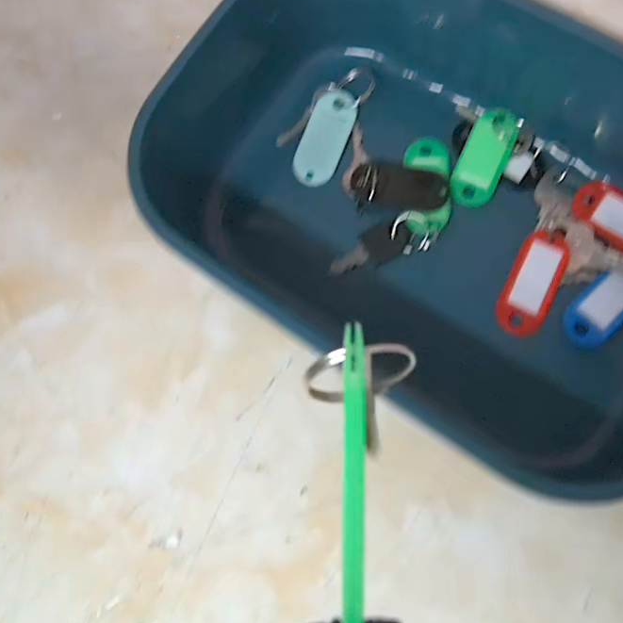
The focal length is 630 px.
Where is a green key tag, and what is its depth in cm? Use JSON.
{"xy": [485, 152], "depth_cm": 31.2}
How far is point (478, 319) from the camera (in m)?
0.294
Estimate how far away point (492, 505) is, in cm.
27.2
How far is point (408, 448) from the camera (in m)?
0.283
